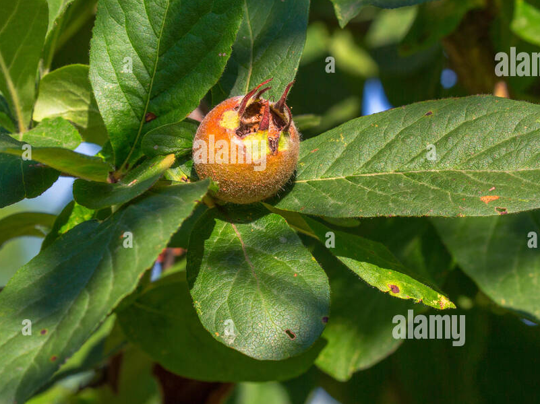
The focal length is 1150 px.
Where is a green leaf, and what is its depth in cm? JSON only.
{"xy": [460, 166], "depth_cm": 33.5}
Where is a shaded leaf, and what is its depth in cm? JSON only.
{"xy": [71, 294], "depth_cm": 30.9}
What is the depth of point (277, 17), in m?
0.372
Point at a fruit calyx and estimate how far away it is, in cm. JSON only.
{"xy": [263, 115], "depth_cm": 33.0}
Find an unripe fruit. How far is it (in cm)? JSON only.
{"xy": [247, 147], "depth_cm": 32.8}
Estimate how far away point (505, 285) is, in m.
0.443
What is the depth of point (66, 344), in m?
0.296
